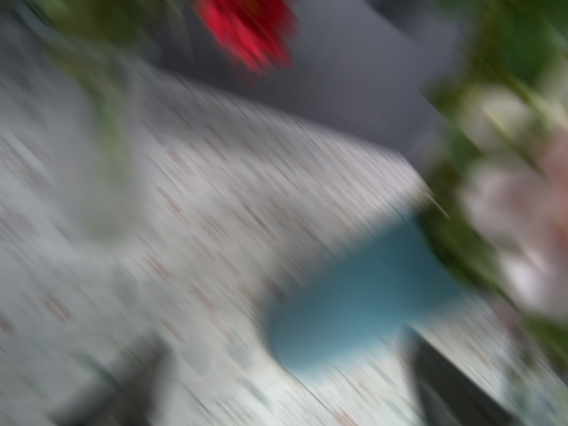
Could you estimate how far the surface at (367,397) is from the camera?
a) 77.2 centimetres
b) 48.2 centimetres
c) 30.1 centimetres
c
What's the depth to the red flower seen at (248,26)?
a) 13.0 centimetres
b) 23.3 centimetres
a
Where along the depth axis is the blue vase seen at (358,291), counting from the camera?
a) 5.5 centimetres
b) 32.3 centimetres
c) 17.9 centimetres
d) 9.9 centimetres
c
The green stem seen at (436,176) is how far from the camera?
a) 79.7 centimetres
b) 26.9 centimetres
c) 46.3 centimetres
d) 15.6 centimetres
d
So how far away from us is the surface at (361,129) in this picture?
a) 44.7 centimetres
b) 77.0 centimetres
b
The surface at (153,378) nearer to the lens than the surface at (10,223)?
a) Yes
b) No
a
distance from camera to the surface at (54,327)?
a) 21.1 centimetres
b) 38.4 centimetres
a
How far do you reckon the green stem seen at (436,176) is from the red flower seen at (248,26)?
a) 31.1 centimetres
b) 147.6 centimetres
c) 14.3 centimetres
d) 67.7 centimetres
c
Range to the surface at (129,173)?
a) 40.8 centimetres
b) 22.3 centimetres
b
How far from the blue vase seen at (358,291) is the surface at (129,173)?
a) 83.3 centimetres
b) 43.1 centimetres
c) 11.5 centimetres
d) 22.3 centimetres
d
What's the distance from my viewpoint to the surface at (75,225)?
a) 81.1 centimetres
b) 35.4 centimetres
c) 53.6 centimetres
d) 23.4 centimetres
d
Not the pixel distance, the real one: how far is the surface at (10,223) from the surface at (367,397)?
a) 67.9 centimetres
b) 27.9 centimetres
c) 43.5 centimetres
c
